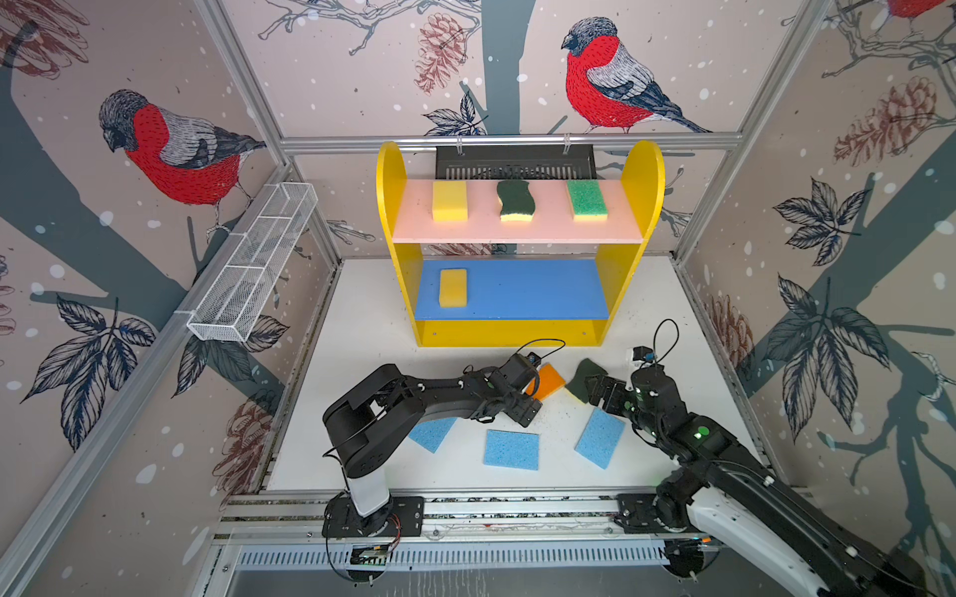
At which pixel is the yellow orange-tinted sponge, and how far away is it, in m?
(452, 282), 0.946 m
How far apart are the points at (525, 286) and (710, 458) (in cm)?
55.1
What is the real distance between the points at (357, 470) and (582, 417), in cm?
58.6
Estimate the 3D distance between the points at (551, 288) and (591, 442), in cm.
38.2
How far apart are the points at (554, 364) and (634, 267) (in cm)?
35.5
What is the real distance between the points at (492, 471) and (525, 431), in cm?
11.6
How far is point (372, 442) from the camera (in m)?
0.460
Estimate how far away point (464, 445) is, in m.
0.840
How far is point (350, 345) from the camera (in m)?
1.021
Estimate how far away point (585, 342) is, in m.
1.013
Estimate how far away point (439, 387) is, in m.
0.560
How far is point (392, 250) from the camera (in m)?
0.726
